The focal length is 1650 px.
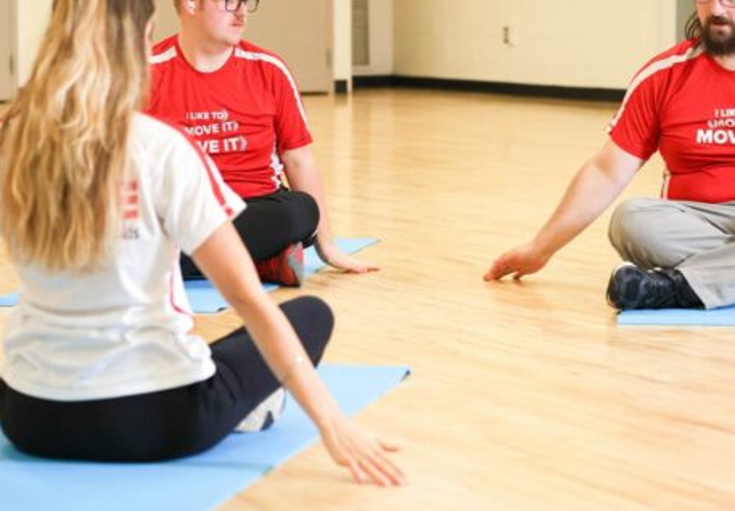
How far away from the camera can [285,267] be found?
4.41m

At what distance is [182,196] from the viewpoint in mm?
2346

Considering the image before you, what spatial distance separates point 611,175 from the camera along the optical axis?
414cm

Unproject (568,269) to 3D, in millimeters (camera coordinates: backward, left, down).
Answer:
(-4655, -568, 39)

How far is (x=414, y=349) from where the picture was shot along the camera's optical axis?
143 inches

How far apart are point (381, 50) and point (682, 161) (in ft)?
29.9

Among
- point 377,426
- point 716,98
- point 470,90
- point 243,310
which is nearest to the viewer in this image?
point 243,310

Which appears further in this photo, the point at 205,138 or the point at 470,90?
the point at 470,90

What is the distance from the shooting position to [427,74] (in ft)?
42.6

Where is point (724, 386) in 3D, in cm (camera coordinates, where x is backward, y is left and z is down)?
(-322, -70, 26)

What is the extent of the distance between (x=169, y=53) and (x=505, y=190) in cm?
241

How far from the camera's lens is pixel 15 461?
2.62 meters

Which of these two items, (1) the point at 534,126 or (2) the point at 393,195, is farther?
(1) the point at 534,126

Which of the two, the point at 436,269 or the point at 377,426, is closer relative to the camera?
the point at 377,426

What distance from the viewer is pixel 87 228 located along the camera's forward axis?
2.33 m

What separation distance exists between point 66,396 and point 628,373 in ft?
4.27

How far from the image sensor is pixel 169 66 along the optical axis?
4372mm

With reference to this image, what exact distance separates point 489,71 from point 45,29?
1013cm

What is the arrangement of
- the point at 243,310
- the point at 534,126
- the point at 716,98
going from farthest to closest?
the point at 534,126
the point at 716,98
the point at 243,310

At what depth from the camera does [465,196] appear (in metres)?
6.33

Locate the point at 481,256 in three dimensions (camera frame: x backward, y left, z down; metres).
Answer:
(-4.92, -0.34, 0.00)

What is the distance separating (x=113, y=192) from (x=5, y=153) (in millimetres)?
179

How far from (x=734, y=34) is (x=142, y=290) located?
80.0 inches
